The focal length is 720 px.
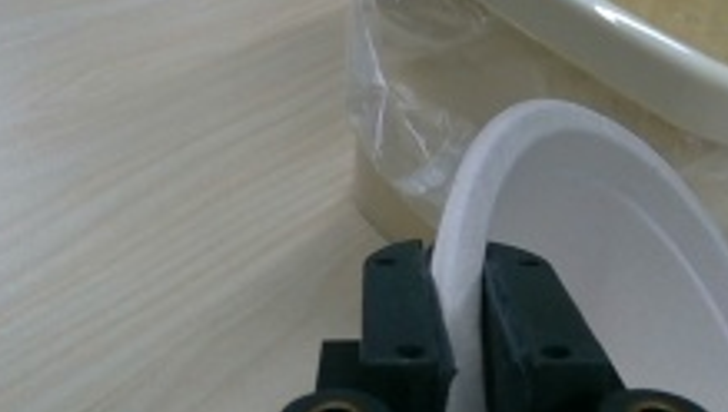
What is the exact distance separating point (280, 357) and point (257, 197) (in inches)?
3.33

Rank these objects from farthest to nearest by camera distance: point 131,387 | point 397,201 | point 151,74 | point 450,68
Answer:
point 151,74 → point 397,201 → point 131,387 → point 450,68

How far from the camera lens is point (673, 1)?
1.066ft

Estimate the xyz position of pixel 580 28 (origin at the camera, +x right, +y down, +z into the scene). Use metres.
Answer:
(0.057, -0.046, 0.190)

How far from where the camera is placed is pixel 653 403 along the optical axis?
7.0 centimetres

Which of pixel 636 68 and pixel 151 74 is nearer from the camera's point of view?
pixel 636 68

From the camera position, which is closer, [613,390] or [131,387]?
[613,390]

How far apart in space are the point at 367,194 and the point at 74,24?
20.2cm

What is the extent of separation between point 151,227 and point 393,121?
0.13 m

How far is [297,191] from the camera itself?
1.106ft

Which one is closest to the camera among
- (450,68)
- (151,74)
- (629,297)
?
(629,297)

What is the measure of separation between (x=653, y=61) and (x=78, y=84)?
28.9cm

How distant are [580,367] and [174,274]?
246mm

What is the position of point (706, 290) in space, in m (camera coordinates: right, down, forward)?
(0.095, 0.024, 0.195)

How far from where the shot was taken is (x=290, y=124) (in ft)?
1.21

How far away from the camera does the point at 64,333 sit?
274 millimetres

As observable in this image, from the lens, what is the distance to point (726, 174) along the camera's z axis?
0.19 metres

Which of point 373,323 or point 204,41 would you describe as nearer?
point 373,323

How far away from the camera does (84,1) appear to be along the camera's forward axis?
0.42m

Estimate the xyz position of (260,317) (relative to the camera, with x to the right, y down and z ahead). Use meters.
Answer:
(-0.041, 0.045, 0.289)

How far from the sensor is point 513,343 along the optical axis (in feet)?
0.27

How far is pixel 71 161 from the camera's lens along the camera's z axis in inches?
13.19

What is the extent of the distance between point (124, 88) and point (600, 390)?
0.34 metres
